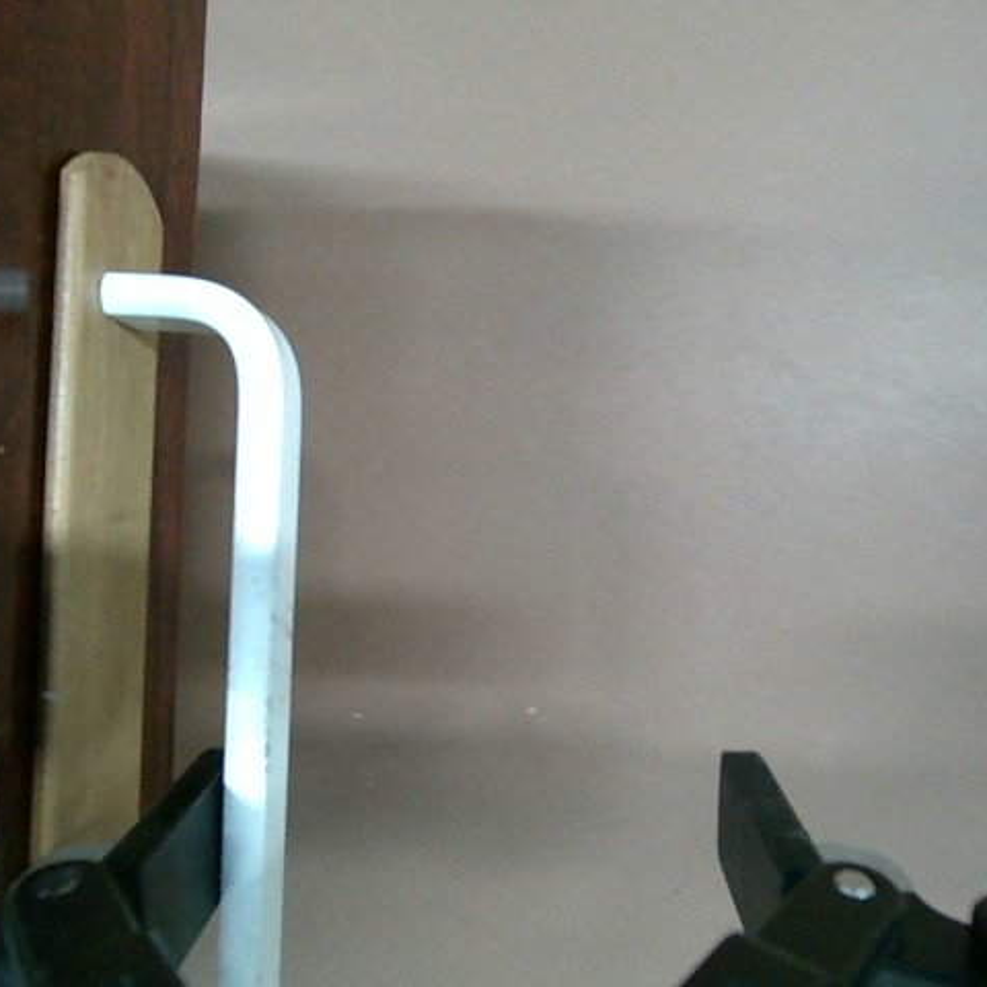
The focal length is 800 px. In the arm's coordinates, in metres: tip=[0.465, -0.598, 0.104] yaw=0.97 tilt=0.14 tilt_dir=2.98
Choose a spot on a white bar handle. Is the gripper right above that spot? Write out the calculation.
White bar handle: pixel (153, 303)
Spot straight below the gripper: (528, 692)
Gap right in the image ≈ -0.050 m
Gap up in the image ≈ 0.096 m
Image right, in the arm's axes = (cos(yaw), sin(yaw)) = (cos(0.97), sin(0.97)) = (0.565, 0.825)
Image up, in the arm's axes = (-sin(yaw), cos(yaw)) = (-0.825, 0.565)
Move = gap right × image right + gap up × image up = -0.050 × (0.565, 0.825) + 0.096 × (-0.825, 0.565) = (-0.107, 0.013) m
Target = tip + move = (0.465, -0.598) + (-0.107, 0.013) = (0.358, -0.585) m
Distance to move = √((-0.107)² + 0.013²) = 0.108 m
Lined up (within 0.02 m)? 0.108 ≥ 0.02, so no
